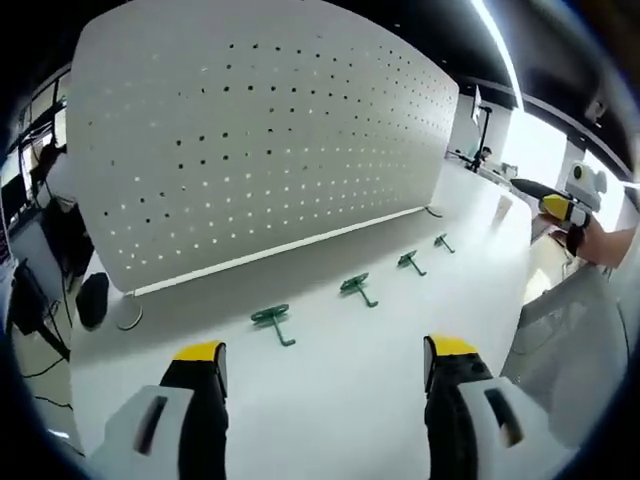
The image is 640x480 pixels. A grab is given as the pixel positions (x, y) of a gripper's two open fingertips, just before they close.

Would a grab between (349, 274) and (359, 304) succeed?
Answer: Yes

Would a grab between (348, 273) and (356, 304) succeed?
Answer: Yes

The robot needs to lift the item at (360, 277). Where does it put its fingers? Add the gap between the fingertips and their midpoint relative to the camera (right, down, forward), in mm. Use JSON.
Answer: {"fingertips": [[334, 276], [381, 296]], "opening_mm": 69, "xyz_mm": [45, 56, 275]}

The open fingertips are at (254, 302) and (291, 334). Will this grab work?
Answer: Yes

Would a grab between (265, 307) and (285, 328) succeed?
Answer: Yes

